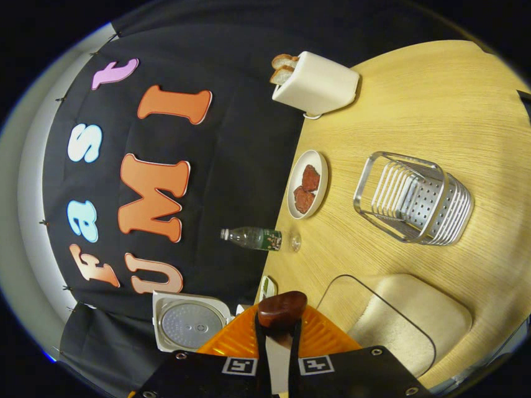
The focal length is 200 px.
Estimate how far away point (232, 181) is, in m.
0.743
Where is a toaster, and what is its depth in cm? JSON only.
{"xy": [319, 84], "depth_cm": 31.8}
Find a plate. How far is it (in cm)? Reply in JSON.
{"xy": [307, 185], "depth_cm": 52.9}
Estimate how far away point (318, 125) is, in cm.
55.1
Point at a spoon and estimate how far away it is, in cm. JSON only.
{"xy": [282, 310], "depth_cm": 9.8}
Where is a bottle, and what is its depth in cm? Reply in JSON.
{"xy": [253, 239], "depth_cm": 50.2}
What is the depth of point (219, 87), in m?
0.597
